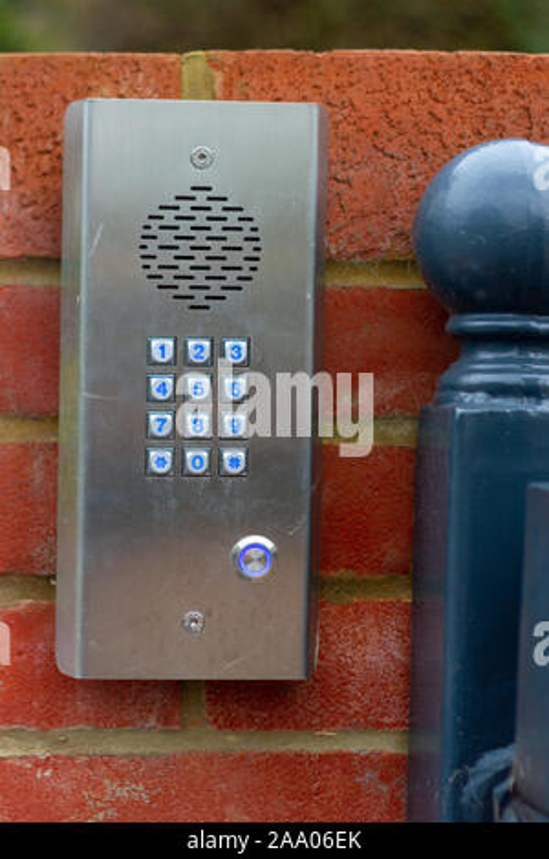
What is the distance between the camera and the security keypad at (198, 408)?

73.2 centimeters.

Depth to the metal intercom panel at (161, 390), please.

About 73.1 centimeters.

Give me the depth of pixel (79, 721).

Close to 77.9 centimeters.

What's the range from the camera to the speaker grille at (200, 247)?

Maybe 72.9 centimeters.

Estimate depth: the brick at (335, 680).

About 78.2 centimeters from the camera.

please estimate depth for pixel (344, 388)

About 77.6 centimeters from the camera.

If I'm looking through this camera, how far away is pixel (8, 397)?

Pixel (8, 397) sits about 77.4 centimeters away.

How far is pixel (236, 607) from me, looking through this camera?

73.7 centimeters, roughly.

